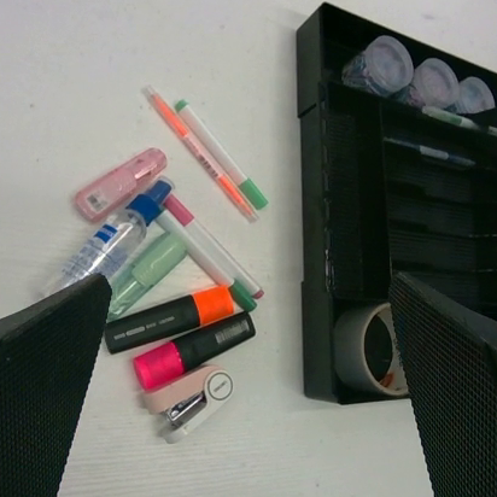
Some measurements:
### Which side of the frame should the arm head for if it wants to avoid the orange highlighter located at column 171, row 311: right or left?
right

### To crop the pink highlighter located at column 192, row 351 out of the photo while keeping the blue-capped bottle located at column 111, row 245, which edge should you trim from: bottom or top?
bottom

